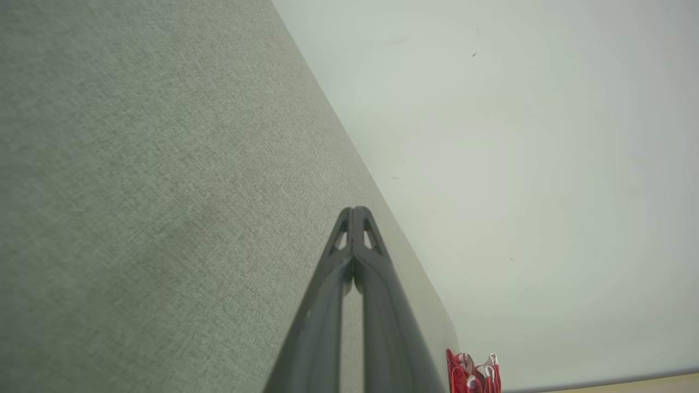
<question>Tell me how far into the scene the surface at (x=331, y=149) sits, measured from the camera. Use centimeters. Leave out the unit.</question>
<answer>35.9</answer>
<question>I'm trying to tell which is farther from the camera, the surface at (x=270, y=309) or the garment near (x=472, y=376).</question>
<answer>garment near (x=472, y=376)</answer>
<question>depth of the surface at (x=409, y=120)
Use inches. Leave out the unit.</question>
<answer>22.2</answer>
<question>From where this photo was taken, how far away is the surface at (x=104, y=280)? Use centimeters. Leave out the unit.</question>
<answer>10.7</answer>
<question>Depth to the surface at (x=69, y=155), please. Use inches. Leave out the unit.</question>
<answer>4.3</answer>
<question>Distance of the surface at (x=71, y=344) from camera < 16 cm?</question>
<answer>Yep</answer>
